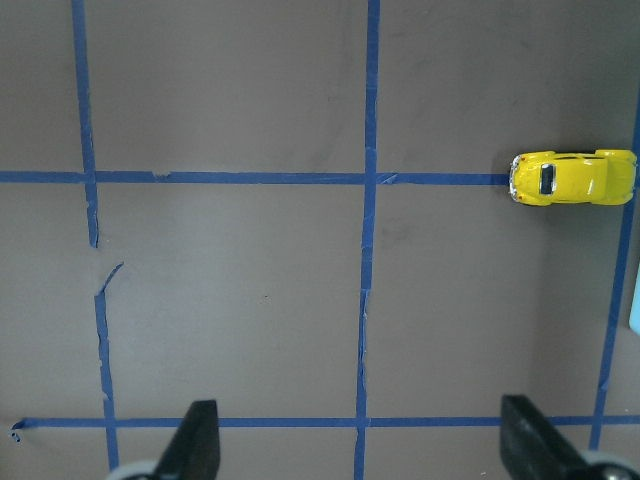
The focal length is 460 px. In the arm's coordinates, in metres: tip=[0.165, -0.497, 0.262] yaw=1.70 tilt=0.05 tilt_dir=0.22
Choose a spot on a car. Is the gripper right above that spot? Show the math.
Car: at (545, 179)
Spot straight below the gripper: (334, 261)
Offset right in the image ≈ 0.176 m
Offset up in the image ≈ 0.072 m
Image right, in the arm's axes = (cos(yaw), sin(yaw)) = (cos(1.70), sin(1.70)) = (-0.129, 0.992)
Image up, in the arm's axes = (-sin(yaw), cos(yaw)) = (-0.992, -0.129)
Move = offset right * image right + offset up * image up = 0.176 * (-0.129, 0.992) + 0.072 * (-0.992, -0.129) = (-0.094, 0.165) m
Goal = tip + move = (0.165, -0.497) + (-0.094, 0.165) = (0.071, -0.332) m
Distance to move = sqrt((-0.094)^2 + 0.165^2) = 0.190 m
Lined up (within 0.02 m)? 0.190 >= 0.02, so no
